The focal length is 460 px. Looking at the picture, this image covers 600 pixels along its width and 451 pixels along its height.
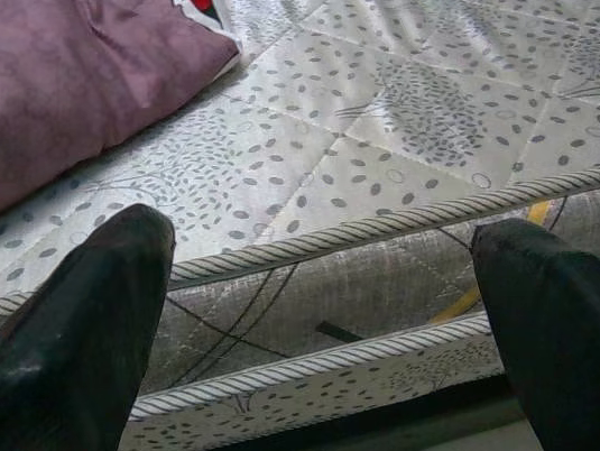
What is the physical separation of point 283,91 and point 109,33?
0.375 ft

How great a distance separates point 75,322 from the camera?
2.36 inches

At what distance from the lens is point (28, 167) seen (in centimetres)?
22.9

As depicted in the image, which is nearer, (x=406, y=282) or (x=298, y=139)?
(x=406, y=282)

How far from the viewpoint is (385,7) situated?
382 millimetres

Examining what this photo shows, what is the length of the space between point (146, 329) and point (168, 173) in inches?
7.46

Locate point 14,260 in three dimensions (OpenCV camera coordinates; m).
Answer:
(-0.143, 0.018, 0.223)

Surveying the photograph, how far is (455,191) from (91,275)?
0.730 ft

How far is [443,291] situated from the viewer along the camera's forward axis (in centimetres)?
25.2

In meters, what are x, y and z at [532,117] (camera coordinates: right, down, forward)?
(0.147, -0.069, 0.291)

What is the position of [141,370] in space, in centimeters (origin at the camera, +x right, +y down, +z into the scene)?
(-3.0, 2.7, 8.6)

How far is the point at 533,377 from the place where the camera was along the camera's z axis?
0.081 metres

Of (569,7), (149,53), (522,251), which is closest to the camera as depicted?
(522,251)

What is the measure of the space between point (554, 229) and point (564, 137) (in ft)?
0.212

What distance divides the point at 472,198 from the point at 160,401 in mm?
200

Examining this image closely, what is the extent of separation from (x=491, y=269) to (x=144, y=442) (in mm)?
269

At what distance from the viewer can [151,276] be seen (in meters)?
0.086

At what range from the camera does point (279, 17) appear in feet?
1.228

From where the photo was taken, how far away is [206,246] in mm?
231

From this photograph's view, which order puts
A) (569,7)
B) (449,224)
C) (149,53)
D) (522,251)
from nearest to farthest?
(522,251), (449,224), (149,53), (569,7)

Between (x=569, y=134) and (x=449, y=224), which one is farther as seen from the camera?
(x=569, y=134)

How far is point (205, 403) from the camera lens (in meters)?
0.257
